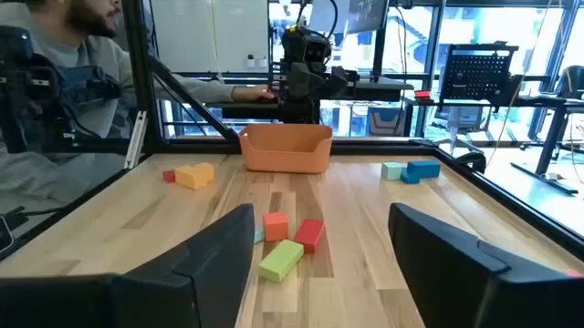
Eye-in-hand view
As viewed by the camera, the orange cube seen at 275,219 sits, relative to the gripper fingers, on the left.
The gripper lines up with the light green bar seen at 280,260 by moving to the left.
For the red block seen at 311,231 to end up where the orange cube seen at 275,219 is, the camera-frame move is 5.0cm left, 1.7cm up and 0.3cm forward.
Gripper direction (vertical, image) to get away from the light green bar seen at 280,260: up.
